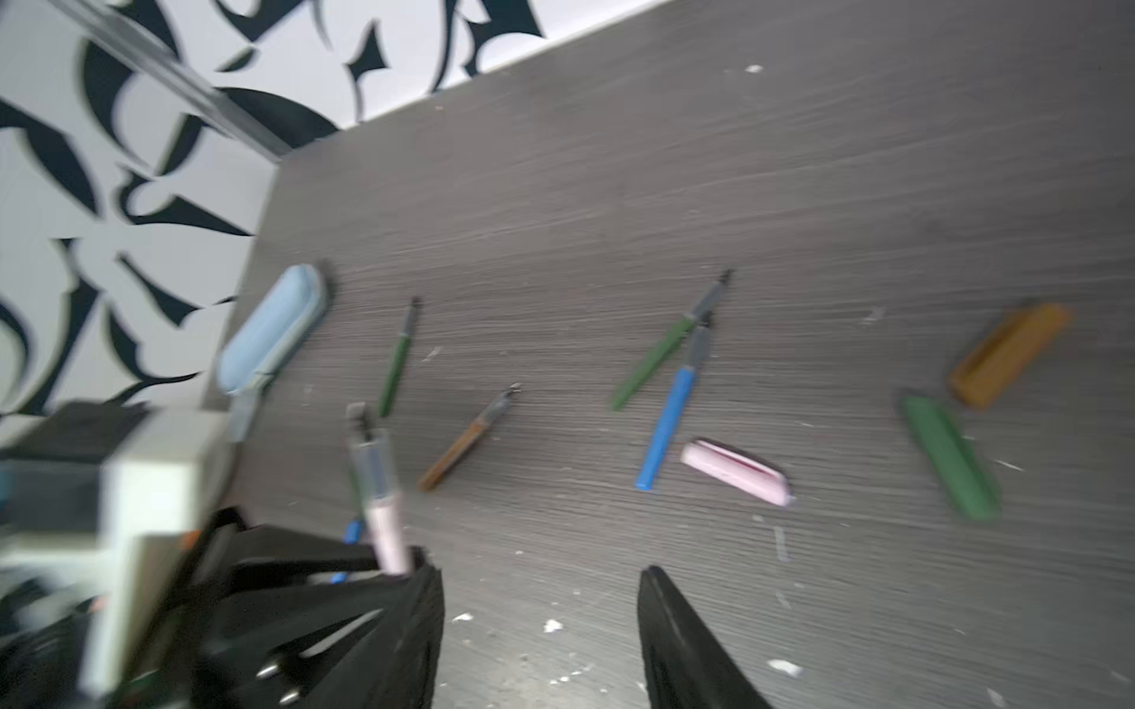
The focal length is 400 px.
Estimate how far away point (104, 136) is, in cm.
53.5
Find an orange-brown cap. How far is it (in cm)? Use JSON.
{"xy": [1007, 356], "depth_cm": 19.9}
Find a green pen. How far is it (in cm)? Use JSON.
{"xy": [651, 361], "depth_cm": 28.8}
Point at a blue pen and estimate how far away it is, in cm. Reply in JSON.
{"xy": [666, 424], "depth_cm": 26.8}
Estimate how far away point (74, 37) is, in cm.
51.1
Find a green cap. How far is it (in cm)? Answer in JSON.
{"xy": [948, 458], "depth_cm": 19.8}
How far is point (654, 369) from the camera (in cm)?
28.8
